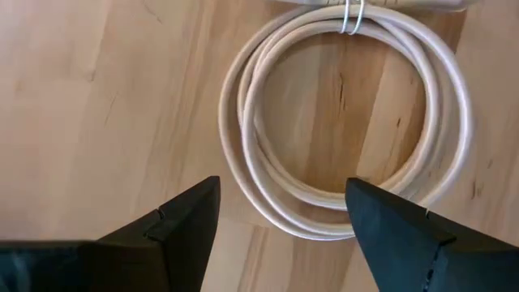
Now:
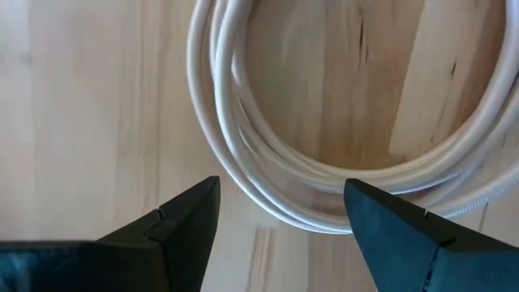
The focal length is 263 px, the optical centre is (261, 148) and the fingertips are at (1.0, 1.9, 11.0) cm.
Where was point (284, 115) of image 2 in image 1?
[284, 143]
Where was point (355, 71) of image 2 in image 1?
[336, 117]
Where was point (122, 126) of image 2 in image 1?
[157, 139]
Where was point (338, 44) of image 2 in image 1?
[325, 97]
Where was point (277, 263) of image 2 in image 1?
[267, 262]
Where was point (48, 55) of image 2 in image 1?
[108, 76]
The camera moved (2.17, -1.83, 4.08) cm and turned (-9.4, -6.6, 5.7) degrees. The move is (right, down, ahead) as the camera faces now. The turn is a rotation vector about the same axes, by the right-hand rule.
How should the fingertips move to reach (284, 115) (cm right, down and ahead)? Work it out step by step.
In image 1: (284, 143)
Lens distortion: small
With the camera's turn undone = (284, 143) rotated by (9.4, 6.6, -5.7) degrees = (313, 95)
Disparity in x = 313 - 284 = 29 px
Pixels from centre = 313 - 261 = 52 px
Depth = (focal length * move right - pixels from centre * move ahead) / disparity = (263 * 2.17 - 52 * 4.08) / 29 = (570.71 - 212.16) / 29 = 358.55 / 29 = 12.4 cm
Right of the camera = (x - centre x) * depth / focal length = (284 - 261) * 12.4 / 263 = 1.1 cm
Down from the camera = (y - centre y) * depth / focal length = (115 - 148) * 12.4 / 263 = -1.6 cm
Offset = (right, down, depth) - fingertips = (1.1, -1.6, 12.4) - (1.0, 1.9, 11.0) = (0.1, -3.5, 1.4) cm
Is that point where the fingertips would close? no
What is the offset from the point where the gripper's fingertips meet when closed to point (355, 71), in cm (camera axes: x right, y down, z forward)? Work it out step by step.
In image 1: (336, 117)
Lens distortion: small, but there's too little parallax to triangulate reliably
Depth ≈ 11.8 cm
Right of the camera = (x - centre x) * depth / focal length = (355 - 261) * 11.8 / 263 = 4.2 cm
Down from the camera = (y - centre y) * depth / focal length = (71 - 148) * 11.8 / 263 = -3.5 cm
Offset = (right, down, depth) - fingertips = (4.2, -3.5, 11.8) - (1.0, 1.9, 11.0) = (3.2, -5.4, 0.8) cm
Is that point where the fingertips would close? no
